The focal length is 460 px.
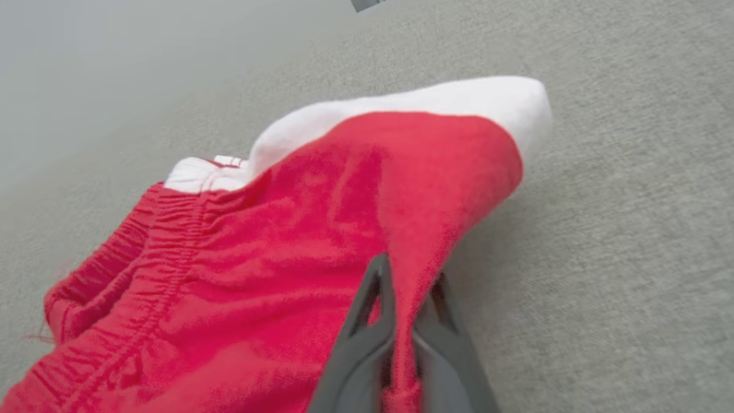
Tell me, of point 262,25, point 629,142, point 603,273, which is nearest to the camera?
point 603,273

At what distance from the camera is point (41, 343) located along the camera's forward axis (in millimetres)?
223

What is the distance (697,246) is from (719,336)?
0.086ft

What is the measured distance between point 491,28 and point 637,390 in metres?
0.196

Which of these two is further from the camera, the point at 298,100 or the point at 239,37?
the point at 239,37

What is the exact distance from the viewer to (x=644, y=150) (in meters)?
0.144

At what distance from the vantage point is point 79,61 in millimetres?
711

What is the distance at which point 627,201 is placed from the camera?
0.134 meters

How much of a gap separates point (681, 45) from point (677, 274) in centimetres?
10.5

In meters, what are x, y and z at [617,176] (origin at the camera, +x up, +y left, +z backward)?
(0.010, -0.081, -0.142)

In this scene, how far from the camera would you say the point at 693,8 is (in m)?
0.181

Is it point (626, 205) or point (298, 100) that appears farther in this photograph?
point (298, 100)

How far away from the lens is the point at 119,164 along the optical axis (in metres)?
0.343

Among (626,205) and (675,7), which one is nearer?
(626,205)

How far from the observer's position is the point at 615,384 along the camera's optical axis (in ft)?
0.346

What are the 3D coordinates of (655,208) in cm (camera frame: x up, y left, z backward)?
(-0.1, -8.5, -12.9)

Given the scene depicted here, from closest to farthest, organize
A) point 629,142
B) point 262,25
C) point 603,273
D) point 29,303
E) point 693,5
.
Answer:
point 603,273, point 629,142, point 693,5, point 29,303, point 262,25

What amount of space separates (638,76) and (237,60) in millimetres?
643

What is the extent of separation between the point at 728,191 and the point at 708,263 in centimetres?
2.5

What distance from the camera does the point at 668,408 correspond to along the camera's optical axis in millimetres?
98

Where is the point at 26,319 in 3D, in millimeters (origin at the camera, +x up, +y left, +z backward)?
(-60, 180, -245)

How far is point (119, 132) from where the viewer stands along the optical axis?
0.411 m

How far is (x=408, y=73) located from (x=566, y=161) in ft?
0.376
